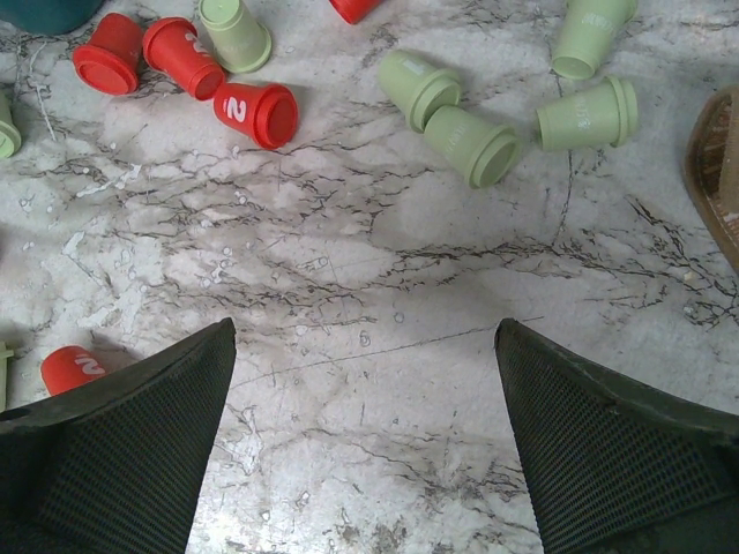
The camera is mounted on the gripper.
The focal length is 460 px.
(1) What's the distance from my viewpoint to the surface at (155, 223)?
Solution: 11.0 inches
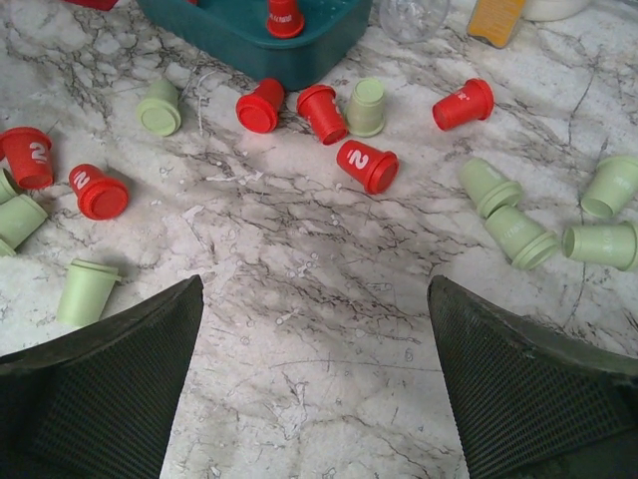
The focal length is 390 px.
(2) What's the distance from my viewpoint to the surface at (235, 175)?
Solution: 12.9 inches
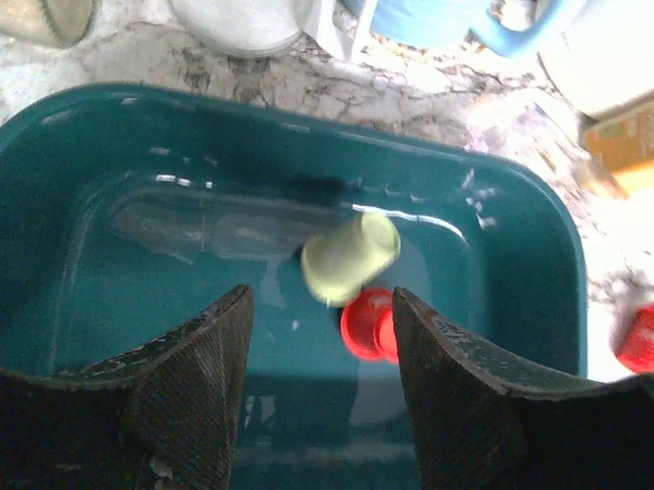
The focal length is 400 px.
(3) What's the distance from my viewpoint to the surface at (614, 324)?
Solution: 10.5 inches
